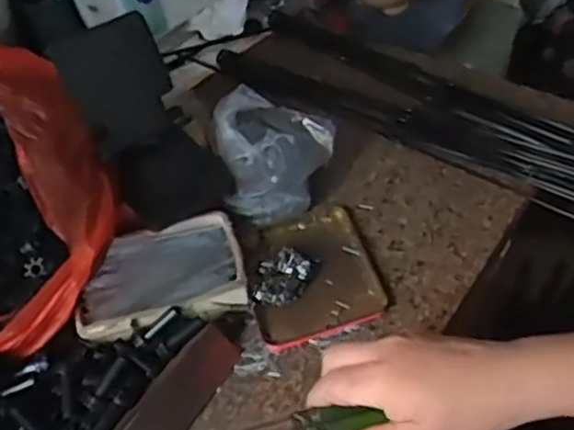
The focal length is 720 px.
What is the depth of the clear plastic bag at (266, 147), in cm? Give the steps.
Edge pixels: (259, 94), (259, 227)
Real size ≈ 11.9 cm
Size in pixels = 227 - 94 = 133 px
Depth = focal length × real size / size in pixels = 720 × 11.9 / 133 = 64.4 cm
